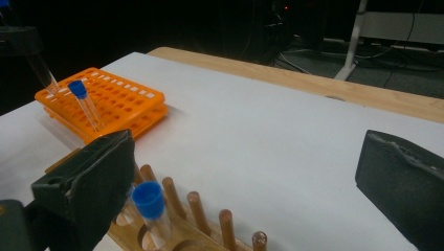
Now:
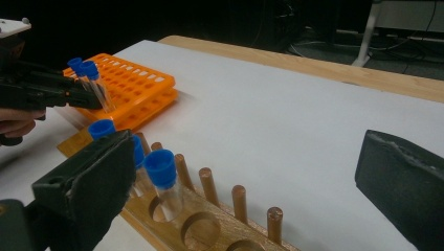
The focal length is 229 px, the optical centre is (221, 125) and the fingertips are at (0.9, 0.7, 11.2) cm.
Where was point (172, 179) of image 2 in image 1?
[159, 209]
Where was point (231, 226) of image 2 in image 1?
out of view
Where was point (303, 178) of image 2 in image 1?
[290, 194]
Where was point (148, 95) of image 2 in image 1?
[138, 112]
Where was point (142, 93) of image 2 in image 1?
[133, 110]
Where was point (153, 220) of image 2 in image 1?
[142, 248]
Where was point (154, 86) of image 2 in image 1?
[144, 102]
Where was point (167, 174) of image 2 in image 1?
[154, 206]
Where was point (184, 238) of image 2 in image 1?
out of view
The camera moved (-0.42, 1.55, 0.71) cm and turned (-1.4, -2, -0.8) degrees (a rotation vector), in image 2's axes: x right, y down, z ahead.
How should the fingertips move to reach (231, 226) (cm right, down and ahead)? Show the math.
In image 1: out of view, so can't triangulate
Depth by eye ≈ 13.0 cm
Right of the camera = (x - centre x) × depth / focal length = (231 - 221) × 13.0 / 229 = 0.6 cm
Down from the camera = (y - centre y) × depth / focal length = (226 - 125) × 13.0 / 229 = 5.7 cm
From the fingertips = (right, down, depth) - fingertips = (0.6, 5.7, 13.0) - (0.9, 0.7, 11.2) = (-0.3, 5.0, 1.8) cm
Between the fingers? no
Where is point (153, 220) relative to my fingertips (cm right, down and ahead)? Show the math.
In image 1: (142, 248)
Lens distortion: small
With the camera's turn undone = (142, 248) rotated by (1.4, 2, 0.8) degrees = (150, 239)
Disparity in y = 239 - 220 = 19 px
Pixels from centre = 239 - 125 = 114 px
Depth = (focal length × move down - pixels from centre × move ahead) / disparity = (229 × 1.55 - 114 × 0.71) / 19 = (354.95 - 80.94) / 19 = 274.01 / 19 = 14.4 cm
Right of the camera = (x - centre x) × depth / focal length = (153 - 221) × 14.4 / 229 = -4.3 cm
Down from the camera = (y - centre y) × depth / focal length = (220 - 125) × 14.4 / 229 = 6.0 cm
From the fingertips = (right, down, depth) - fingertips = (-4.3, 6.0, 14.4) - (0.9, 0.7, 11.2) = (-5.2, 5.3, 3.2) cm
Between the fingers? no
